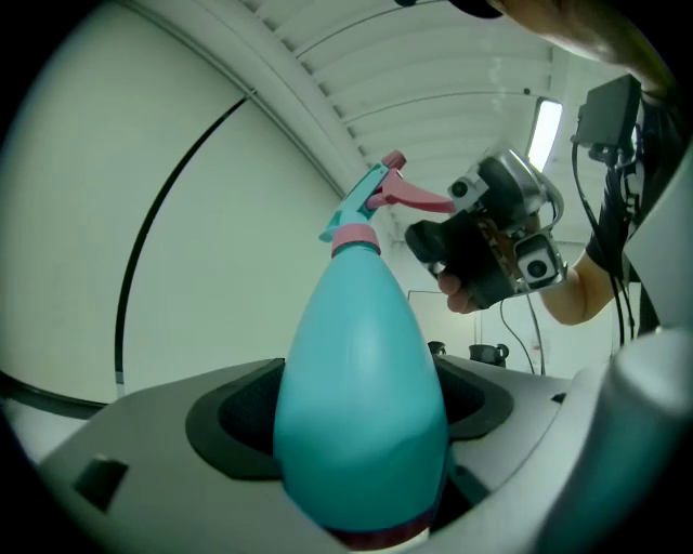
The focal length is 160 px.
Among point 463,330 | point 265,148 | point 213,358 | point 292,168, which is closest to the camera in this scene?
point 213,358

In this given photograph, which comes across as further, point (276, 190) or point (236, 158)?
point (276, 190)

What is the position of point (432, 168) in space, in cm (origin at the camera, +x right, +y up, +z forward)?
(88.8, 120.8, 150.7)

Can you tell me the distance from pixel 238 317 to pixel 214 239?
46.3 cm

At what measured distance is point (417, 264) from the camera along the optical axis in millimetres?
2609

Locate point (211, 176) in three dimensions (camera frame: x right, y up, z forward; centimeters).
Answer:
(-76.6, 54.9, 64.5)

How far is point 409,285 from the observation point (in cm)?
256.0

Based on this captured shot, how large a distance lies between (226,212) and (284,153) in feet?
2.25

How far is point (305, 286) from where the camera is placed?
133.9 cm

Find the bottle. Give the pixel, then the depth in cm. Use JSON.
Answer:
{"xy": [360, 401], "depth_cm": 5.5}

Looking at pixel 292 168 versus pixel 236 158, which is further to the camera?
pixel 292 168

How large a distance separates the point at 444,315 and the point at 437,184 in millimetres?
1640

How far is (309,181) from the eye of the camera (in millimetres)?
1300

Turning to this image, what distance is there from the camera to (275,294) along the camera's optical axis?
107.8 cm

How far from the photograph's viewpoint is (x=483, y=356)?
3.300 feet

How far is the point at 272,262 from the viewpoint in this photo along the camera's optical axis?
1.05 meters

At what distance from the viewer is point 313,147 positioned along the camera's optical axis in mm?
1212

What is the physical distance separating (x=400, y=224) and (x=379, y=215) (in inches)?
26.36
